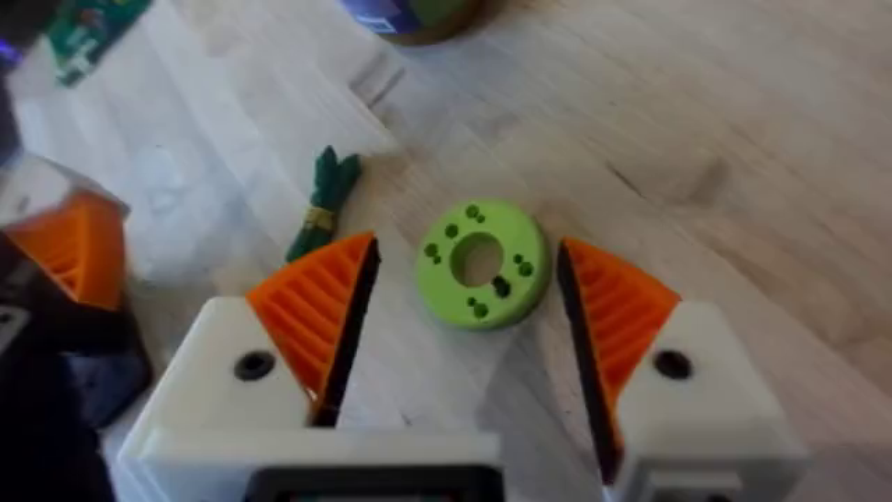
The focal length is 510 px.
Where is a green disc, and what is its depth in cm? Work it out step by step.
Pixel: (478, 307)
Edges: (482, 201), (482, 328)
Apparent size = 328 - 201 = 127 px
Physical size ≈ 8.6 cm
Depth = focal length · physical size / apparent size = 510 · 8.6 / 127 = 34.5 cm
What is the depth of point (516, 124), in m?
0.380
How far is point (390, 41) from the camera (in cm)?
43.8
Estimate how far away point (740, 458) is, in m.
0.123
